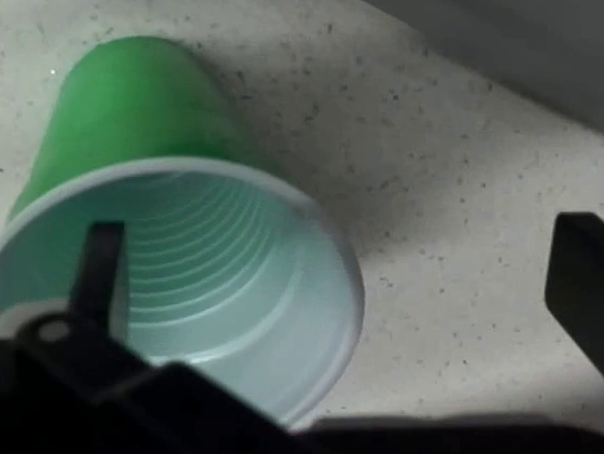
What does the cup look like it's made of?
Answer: It looks like it's made of plastic.
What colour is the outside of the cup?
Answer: Green
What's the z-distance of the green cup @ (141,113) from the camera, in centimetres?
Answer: 18.3 cm
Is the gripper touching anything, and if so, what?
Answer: One of its dark fingers reaches into the open mouth of the cup, but it doesn't appear to have a firm grip on it.
